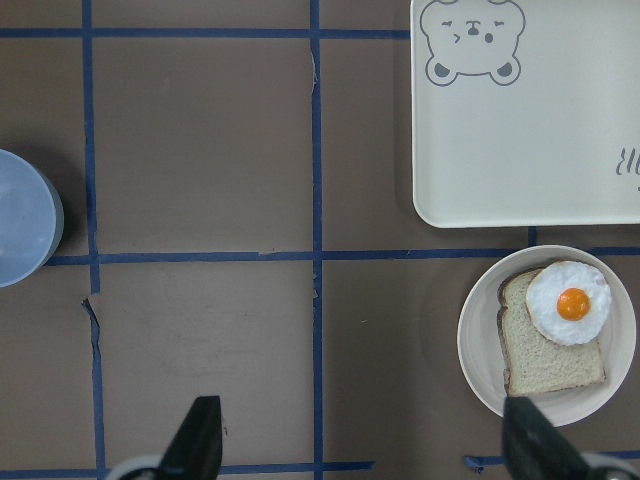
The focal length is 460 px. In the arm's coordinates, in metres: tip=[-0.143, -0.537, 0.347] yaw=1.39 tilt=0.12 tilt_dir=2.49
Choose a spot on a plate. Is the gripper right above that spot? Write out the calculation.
Plate: pixel (565, 407)
Going straight down, the gripper lands at: (320, 292)
Gap right in the picture ≈ 0.266 m
Gap up in the picture ≈ -0.133 m
Picture right, in the arm's axes = (cos(yaw), sin(yaw)) = (cos(1.39), sin(1.39)) = (0.180, 0.984)
Picture up, in the arm's axes = (-sin(yaw), cos(yaw)) = (-0.984, 0.180)
Move = gap right × picture right + gap up × picture up = 0.266 × (0.180, 0.984) + (-0.133) × (-0.984, 0.180) = (0.179, 0.238) m
New position = tip + move = (-0.143, -0.537) + (0.179, 0.238) = (0.036, -0.299) m
Length of the move = √(0.179² + 0.238²) = 0.298 m
Lined up (within 0.02 m)? 0.298 ≥ 0.02, so no
